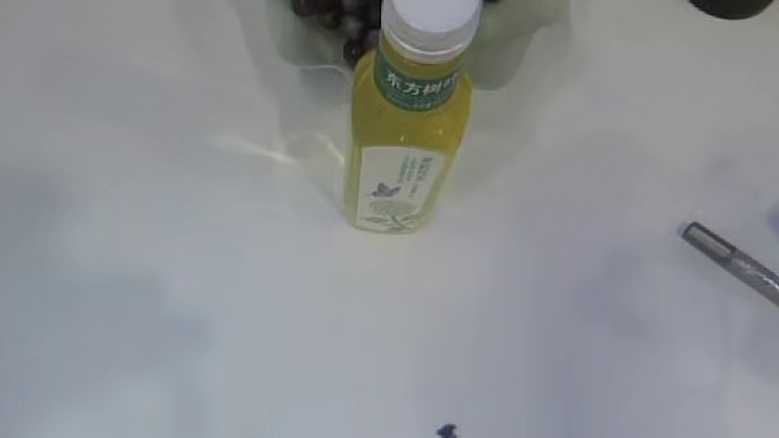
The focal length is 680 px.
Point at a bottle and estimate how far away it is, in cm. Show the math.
Location: (411, 108)
Endpoints: (353, 108), (466, 120)
Size in the image = sqrt((466 - 353)^2 + (120 - 108)^2) = 114 px
Physical size: about 5.8 cm
Depth = focal length * physical size / size in the image = 680 * 5.8 / 114 = 34.6 cm
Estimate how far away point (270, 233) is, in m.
0.471
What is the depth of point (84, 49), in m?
0.501
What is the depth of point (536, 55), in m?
0.508
